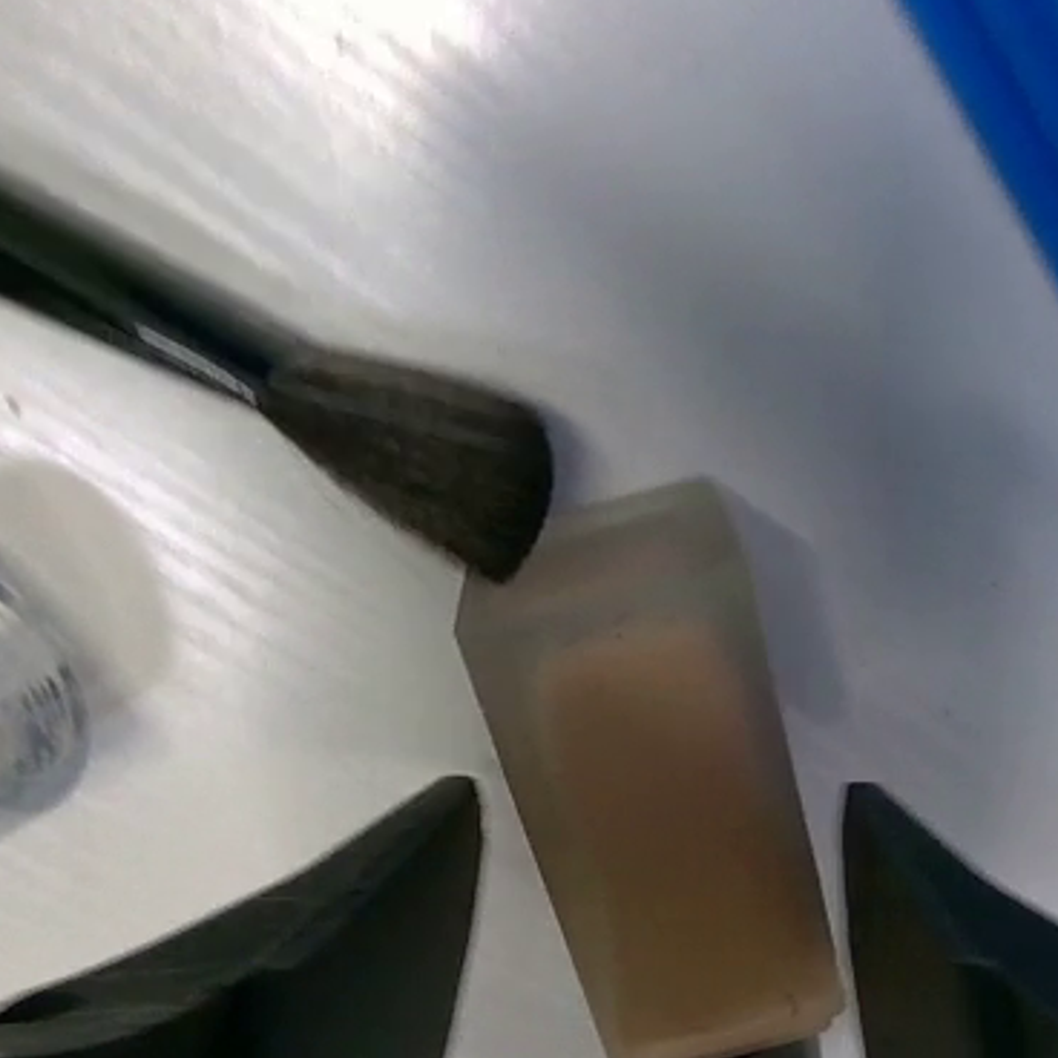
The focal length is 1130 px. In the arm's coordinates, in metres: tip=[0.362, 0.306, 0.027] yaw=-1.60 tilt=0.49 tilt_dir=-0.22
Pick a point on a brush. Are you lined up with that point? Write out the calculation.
Brush: pixel (441, 452)
Where the gripper would land: (656, 803)
Offset right in the image ≈ -0.022 m
Offset up in the image ≈ 0.049 m
Image right, in the arm's axes = (cos(yaw), sin(yaw)) = (cos(-1.60), sin(-1.60)) = (-0.029, -1.000)
Image up, in the arm's axes = (-sin(yaw), cos(yaw)) = (1.000, -0.029)
Move = offset right · image right + offset up · image up = -0.022 · (-0.029, -1.000) + 0.049 · (1.000, -0.029) = (0.050, 0.021) m
Target = tip + move = (0.362, 0.306) + (0.050, 0.021) = (0.412, 0.327) m
Distance to move = √(0.050² + 0.021²) = 0.054 m
Lined up (within 0.02 m)? 0.054 ≥ 0.02, so no
